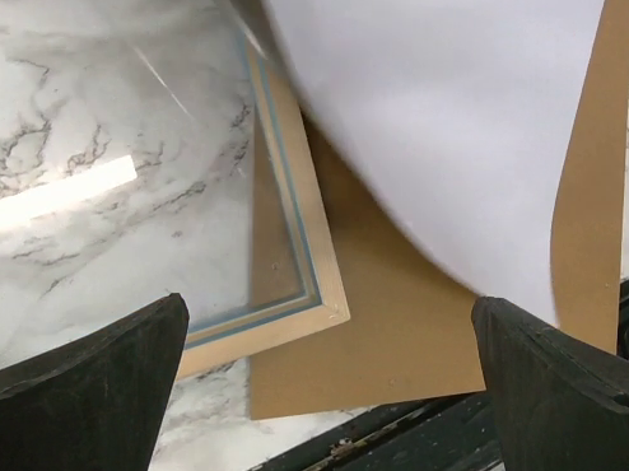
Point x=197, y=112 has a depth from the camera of 11 inches.
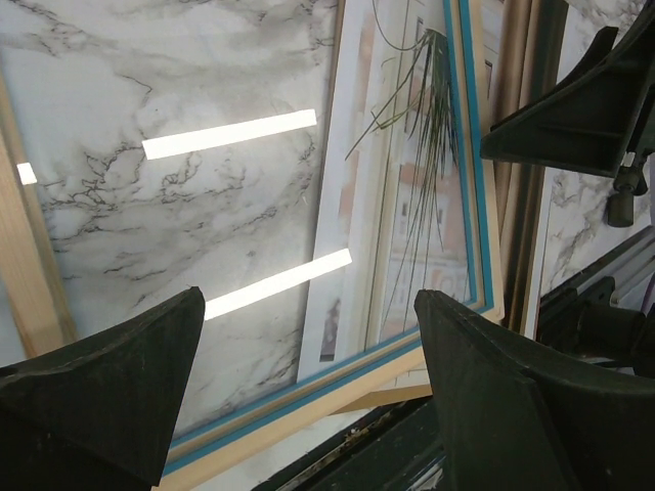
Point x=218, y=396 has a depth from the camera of 9 inches.
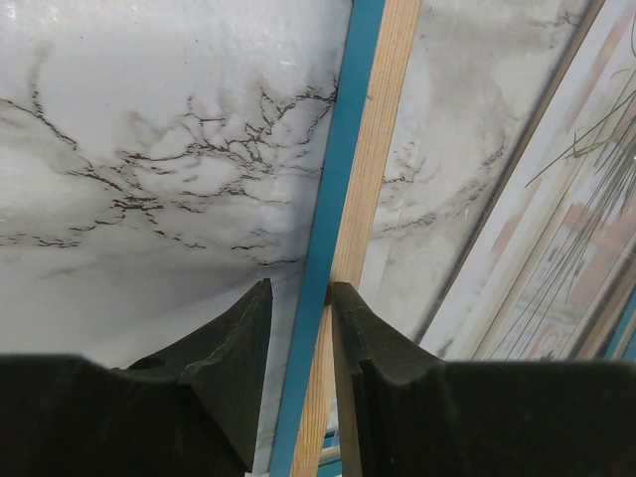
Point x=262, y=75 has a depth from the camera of 5 inches.
